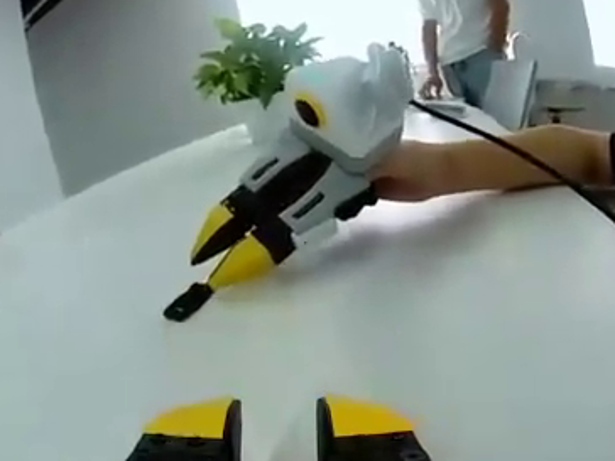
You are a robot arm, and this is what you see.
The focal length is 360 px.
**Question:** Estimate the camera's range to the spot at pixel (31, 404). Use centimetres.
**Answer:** 15.9cm

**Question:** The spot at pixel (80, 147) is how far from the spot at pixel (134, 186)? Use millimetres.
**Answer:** 2666mm

